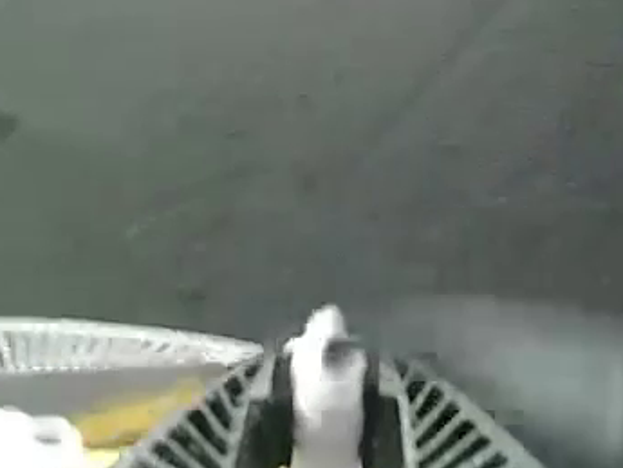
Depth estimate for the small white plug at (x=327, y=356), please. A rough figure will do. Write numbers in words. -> twelve centimetres
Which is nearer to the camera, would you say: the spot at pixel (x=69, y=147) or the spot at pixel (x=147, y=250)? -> the spot at pixel (x=147, y=250)
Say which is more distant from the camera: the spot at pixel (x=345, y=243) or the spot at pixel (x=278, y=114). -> the spot at pixel (x=278, y=114)
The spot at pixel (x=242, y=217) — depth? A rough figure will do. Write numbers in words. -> thirty-six centimetres
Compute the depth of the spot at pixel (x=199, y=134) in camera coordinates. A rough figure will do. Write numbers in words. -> forty-one centimetres
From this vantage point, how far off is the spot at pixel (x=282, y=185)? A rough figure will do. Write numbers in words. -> thirty-six centimetres
